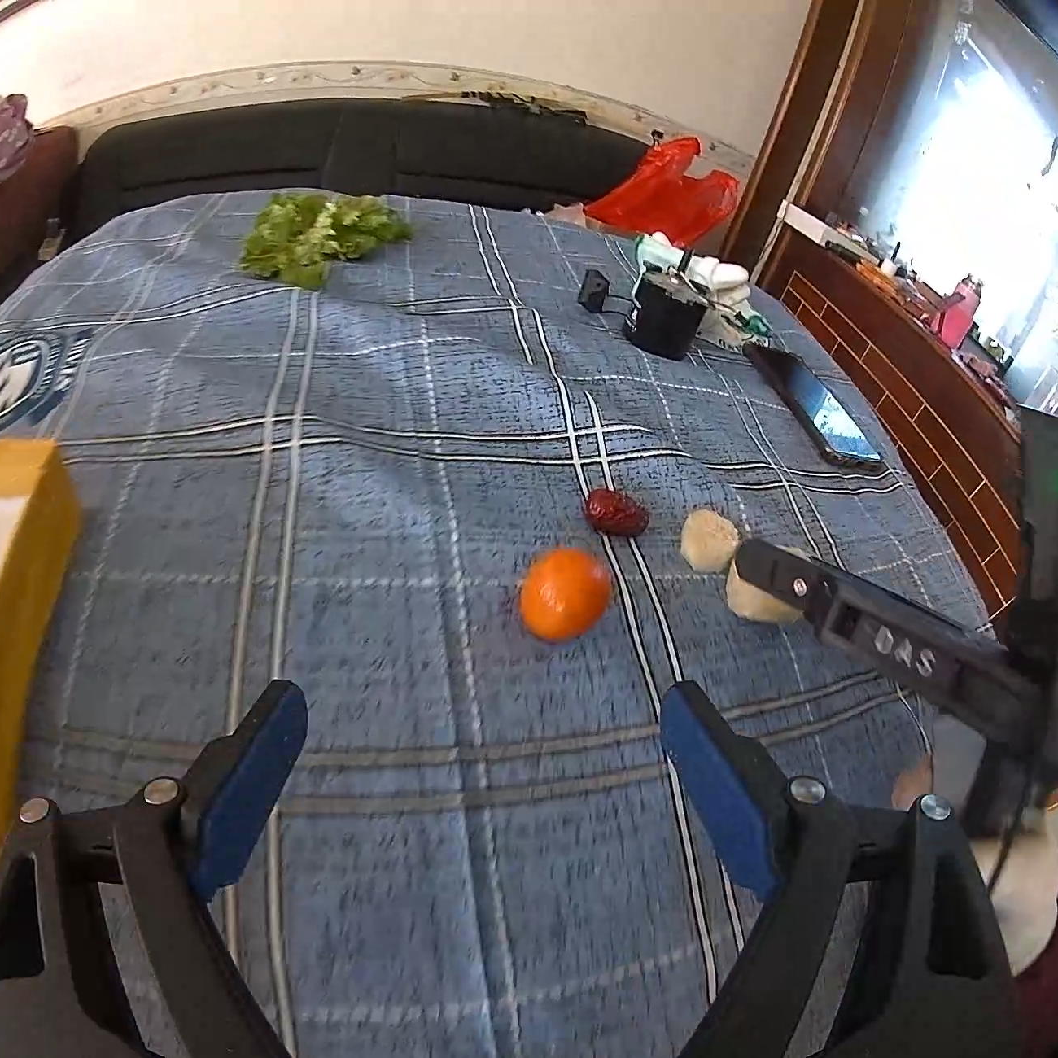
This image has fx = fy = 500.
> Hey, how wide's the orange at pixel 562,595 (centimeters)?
3.1 centimeters
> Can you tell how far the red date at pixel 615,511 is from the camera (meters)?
0.219 meters
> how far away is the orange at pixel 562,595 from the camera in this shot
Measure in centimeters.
17.2 centimeters
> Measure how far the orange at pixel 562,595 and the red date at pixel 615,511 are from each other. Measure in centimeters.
6.6 centimeters
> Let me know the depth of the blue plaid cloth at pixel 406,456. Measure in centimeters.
22.7 centimeters
